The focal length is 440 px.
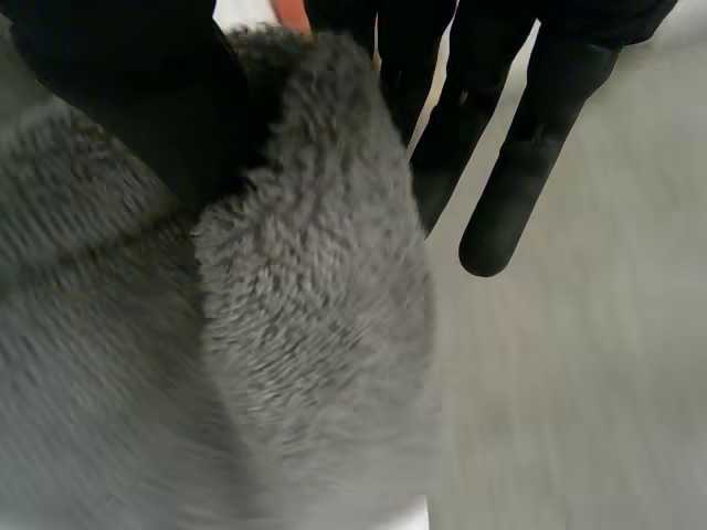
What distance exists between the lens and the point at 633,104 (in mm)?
697

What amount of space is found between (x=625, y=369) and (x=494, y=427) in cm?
18.1

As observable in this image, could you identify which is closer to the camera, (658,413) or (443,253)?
(658,413)

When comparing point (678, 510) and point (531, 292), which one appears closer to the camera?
point (678, 510)

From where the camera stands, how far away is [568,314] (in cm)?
60.2

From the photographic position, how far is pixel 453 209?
75.2cm

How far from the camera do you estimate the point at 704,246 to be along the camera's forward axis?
0.567 metres

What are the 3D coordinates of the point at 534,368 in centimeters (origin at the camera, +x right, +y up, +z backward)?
(25.2, -14.6, -59.1)

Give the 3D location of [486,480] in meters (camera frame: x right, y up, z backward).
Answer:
(0.176, -0.283, -0.556)

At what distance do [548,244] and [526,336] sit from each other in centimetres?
14.7

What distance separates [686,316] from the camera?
0.542 m

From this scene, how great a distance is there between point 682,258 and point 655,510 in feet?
1.025

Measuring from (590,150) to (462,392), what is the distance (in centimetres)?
43.5

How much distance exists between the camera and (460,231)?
728 mm

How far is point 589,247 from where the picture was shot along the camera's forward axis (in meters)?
0.628

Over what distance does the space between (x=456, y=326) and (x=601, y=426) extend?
0.223 meters

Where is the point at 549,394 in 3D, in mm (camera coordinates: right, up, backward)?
(263, -175, -569)

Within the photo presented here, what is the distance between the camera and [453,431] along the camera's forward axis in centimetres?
59.9

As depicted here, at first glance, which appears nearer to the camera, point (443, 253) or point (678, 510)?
point (678, 510)

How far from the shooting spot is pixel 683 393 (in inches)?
20.13

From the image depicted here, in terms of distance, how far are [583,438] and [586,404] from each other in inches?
1.64
